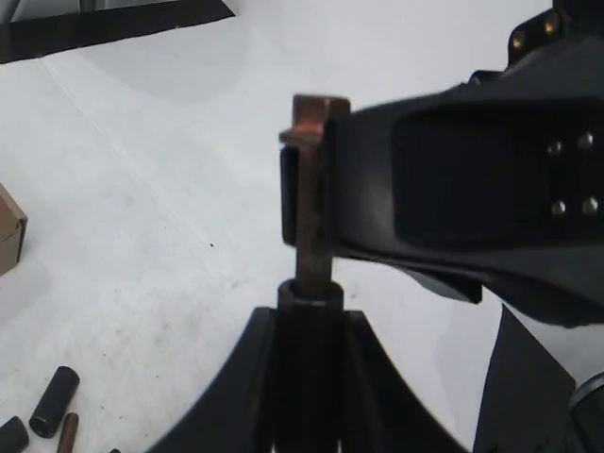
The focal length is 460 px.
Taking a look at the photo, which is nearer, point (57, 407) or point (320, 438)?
point (320, 438)

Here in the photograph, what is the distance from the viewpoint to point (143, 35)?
1.931 ft

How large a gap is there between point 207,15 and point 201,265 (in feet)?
1.515

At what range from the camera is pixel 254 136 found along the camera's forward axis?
1.793 ft

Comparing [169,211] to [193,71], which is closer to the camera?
[169,211]

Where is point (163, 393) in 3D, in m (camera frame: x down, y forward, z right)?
(0.120, 0.302, -0.089)

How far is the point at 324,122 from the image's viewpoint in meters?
0.095

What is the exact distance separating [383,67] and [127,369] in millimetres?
508

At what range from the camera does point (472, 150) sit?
95 mm

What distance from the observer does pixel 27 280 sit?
314 millimetres

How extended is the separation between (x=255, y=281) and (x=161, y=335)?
0.309 feet

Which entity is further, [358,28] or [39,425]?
[358,28]

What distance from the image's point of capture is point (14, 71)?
1.468 feet

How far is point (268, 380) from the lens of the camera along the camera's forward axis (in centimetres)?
8.9

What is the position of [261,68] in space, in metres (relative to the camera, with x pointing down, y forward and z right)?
(-0.196, 0.663, -0.058)

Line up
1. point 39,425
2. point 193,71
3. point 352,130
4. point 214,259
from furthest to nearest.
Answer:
point 193,71, point 214,259, point 39,425, point 352,130

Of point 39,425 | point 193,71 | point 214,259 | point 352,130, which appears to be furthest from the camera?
point 193,71

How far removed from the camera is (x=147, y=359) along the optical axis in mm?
313

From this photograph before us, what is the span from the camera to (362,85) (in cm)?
64.4

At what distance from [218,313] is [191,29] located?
0.448 m

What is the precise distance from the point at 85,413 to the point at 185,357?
7.0 cm

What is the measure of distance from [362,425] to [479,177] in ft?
0.171

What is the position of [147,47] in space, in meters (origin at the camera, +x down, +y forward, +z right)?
(-0.194, 0.575, -0.190)
